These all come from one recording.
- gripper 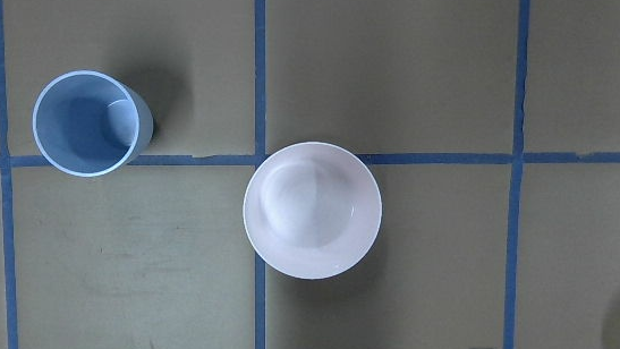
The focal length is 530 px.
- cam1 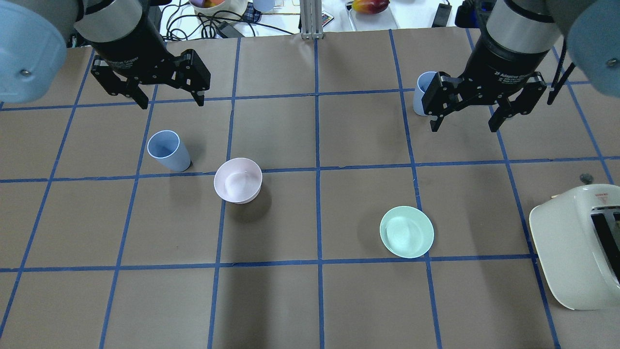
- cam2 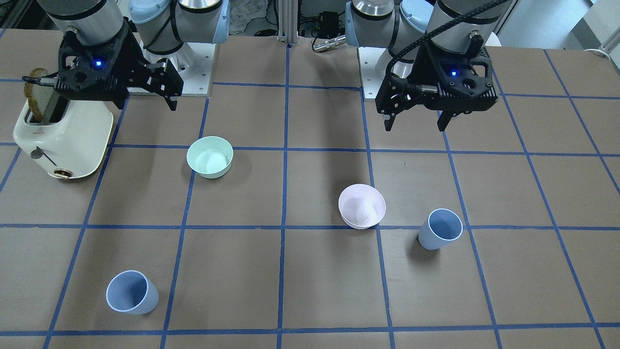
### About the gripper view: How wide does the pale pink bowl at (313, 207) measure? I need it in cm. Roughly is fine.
roughly 12 centimeters

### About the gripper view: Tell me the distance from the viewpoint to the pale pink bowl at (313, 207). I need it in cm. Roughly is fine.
roughly 49 centimeters

